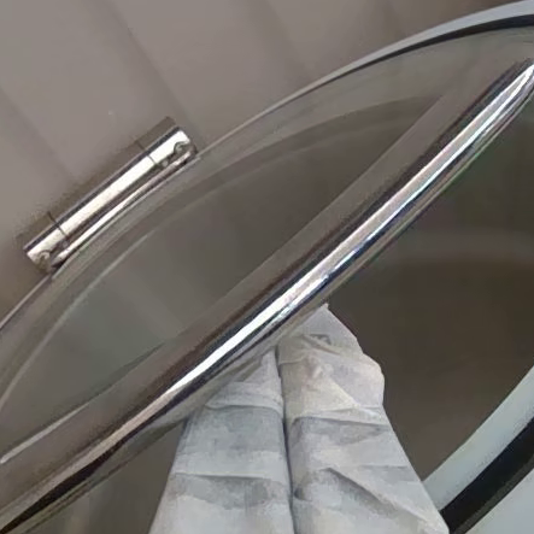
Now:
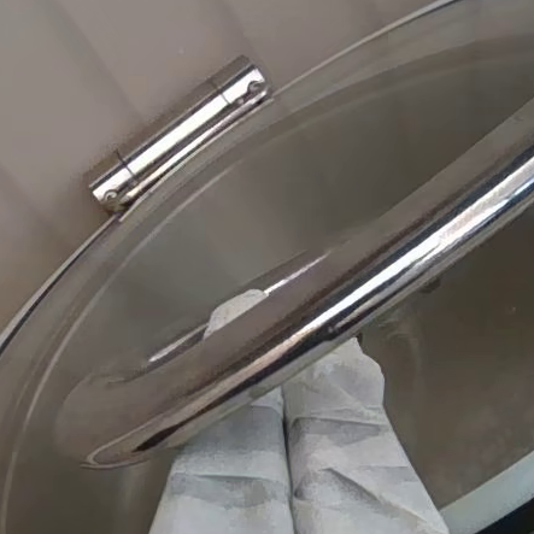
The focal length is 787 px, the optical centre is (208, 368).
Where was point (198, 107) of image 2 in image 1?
[126, 169]
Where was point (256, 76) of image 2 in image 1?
[181, 137]
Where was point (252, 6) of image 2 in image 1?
[179, 70]
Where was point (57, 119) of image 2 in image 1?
out of view
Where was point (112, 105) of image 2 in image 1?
[45, 168]
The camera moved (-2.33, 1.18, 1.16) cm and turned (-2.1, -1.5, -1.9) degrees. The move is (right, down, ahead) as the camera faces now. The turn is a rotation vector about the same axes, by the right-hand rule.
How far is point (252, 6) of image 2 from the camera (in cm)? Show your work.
Match in image 1: (179, 70)
Lens distortion: small
With the camera's turn undone = (179, 70) rotated by (2.1, 1.5, 1.9) degrees = (210, 36)
Shift in x = 210 − 252 = -42 px
Pixels from centre = 210 − 208 = 2 px
Depth = (focal length × move right − pixels from centre × move ahead) ÷ shift = (787 × (-2.33) − 2 × 1.16) ÷ (-42) = (-1833.71 − 2.32) ÷ (-42) = -1836.03 ÷ (-42) = 43.7 cm
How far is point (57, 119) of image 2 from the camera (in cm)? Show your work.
Match in image 1: out of view, so can't triangulate
Depth ≈ 42.1 cm
